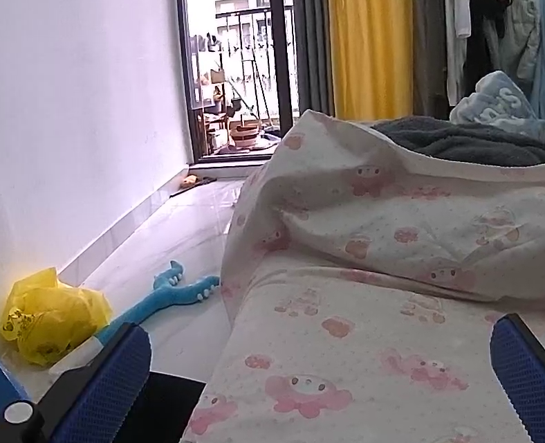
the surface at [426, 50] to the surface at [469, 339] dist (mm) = 1879
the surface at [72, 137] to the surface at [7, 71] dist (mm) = 416
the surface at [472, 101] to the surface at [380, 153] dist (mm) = 420
